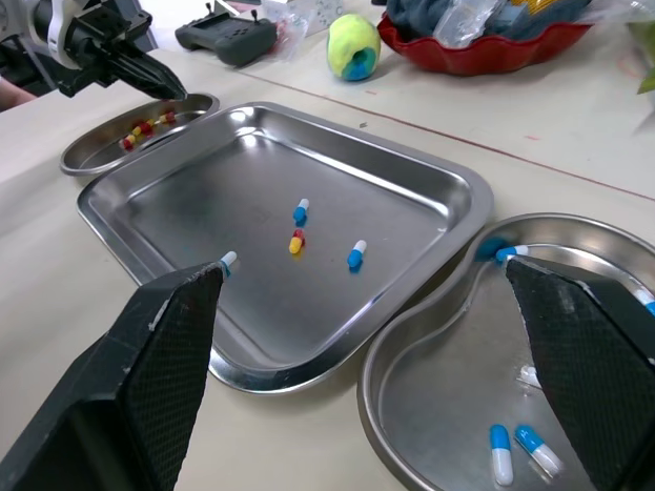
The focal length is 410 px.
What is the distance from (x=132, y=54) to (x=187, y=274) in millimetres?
408

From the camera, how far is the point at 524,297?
0.308ft

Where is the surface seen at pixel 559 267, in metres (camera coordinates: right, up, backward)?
(0.049, -0.005, -0.085)

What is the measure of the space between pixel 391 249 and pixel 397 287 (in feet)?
0.17

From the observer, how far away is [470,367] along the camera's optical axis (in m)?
0.20

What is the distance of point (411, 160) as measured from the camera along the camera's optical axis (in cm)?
30.9

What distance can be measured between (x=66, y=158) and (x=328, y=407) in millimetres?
396

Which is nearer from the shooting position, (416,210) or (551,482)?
(551,482)

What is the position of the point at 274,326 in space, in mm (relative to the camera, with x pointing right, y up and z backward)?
(-31, -47, -241)

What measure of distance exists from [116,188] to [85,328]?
0.16 m

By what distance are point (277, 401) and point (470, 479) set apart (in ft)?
0.30

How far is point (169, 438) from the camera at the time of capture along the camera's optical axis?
2.69 inches

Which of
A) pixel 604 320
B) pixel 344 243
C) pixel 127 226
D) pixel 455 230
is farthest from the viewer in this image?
pixel 127 226

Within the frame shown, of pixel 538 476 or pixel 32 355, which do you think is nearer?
pixel 538 476

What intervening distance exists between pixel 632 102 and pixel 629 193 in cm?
13.6

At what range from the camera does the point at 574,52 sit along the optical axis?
1.433ft

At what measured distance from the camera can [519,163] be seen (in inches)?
12.22

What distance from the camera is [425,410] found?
184mm

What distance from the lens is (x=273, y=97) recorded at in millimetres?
493

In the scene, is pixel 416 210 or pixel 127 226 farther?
pixel 127 226

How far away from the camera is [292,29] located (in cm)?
58.7

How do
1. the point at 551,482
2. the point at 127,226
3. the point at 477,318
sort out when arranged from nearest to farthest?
the point at 551,482 < the point at 477,318 < the point at 127,226

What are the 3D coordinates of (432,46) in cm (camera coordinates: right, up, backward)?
(10.5, 19.9, -40.9)
